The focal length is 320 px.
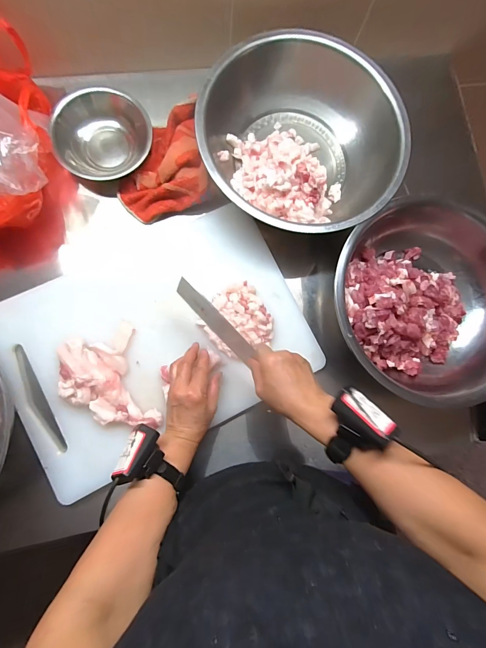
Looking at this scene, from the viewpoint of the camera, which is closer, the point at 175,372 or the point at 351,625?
the point at 351,625

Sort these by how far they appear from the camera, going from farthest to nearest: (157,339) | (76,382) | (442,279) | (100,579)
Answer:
(442,279) → (157,339) → (76,382) → (100,579)

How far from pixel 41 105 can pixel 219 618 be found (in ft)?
2.28

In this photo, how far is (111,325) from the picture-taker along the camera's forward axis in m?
0.53

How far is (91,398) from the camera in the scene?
0.49 meters

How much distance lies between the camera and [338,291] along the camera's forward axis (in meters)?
0.49

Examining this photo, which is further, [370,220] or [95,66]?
[95,66]

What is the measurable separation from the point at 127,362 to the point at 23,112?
15.70 inches

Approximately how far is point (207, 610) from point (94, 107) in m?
0.66

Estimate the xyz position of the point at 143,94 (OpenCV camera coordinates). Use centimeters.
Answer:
(-18.7, -43.2, 59.7)

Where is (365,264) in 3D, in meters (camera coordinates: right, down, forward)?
(0.222, -0.107, 0.573)

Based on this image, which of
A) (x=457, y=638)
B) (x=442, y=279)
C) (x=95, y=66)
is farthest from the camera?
(x=95, y=66)

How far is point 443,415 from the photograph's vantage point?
1458mm

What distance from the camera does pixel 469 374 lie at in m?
0.58

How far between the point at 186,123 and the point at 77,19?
306mm

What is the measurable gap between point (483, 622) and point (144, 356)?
471 mm

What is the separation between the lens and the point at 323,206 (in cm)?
57.1

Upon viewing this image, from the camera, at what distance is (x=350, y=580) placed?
194 mm

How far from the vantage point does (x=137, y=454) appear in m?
0.39

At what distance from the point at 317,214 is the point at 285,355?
28.8cm

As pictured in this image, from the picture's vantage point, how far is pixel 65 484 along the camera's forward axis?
0.49 m

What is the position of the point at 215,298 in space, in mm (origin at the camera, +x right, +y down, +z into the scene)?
(-47, -43, 535)

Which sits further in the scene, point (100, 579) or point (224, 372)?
point (224, 372)
